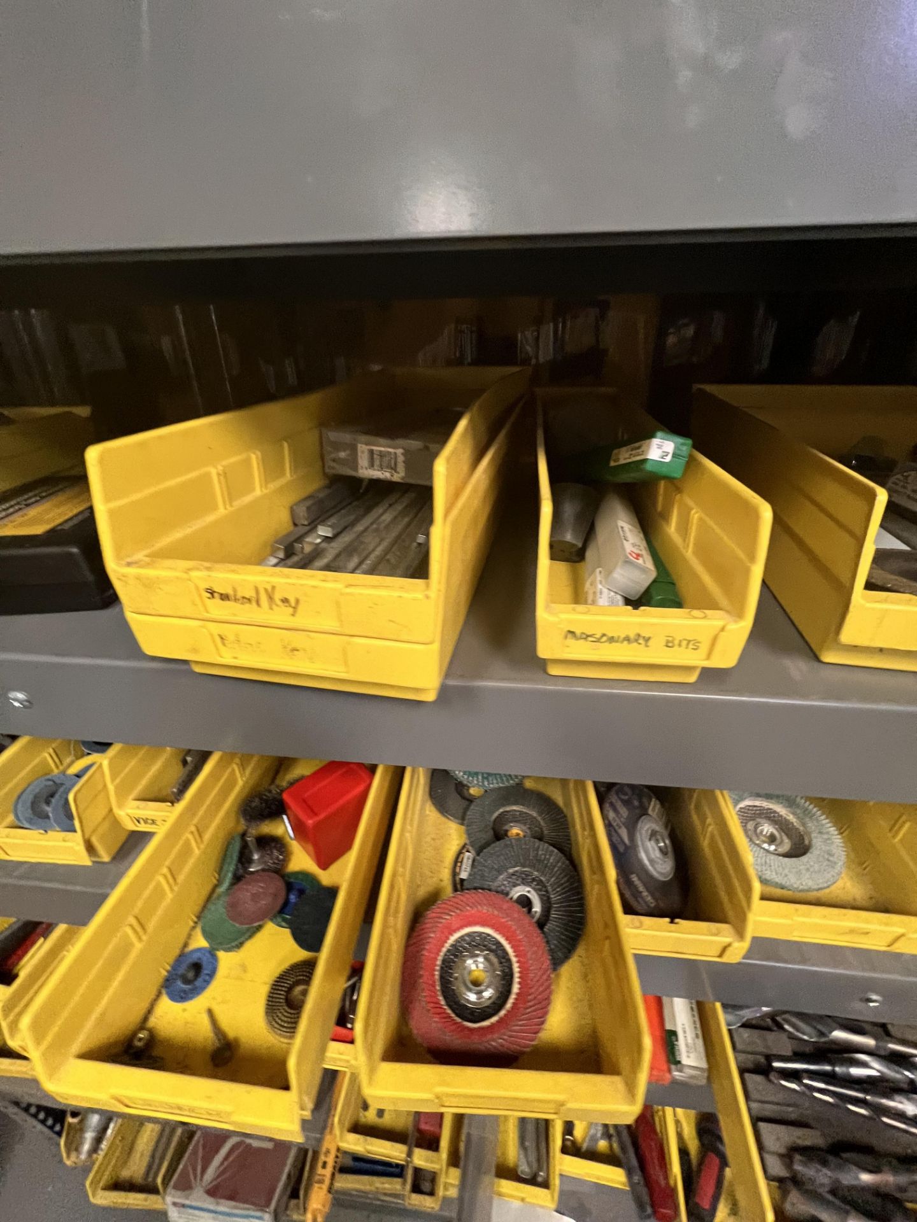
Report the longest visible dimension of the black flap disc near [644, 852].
Approx. 4 inches.
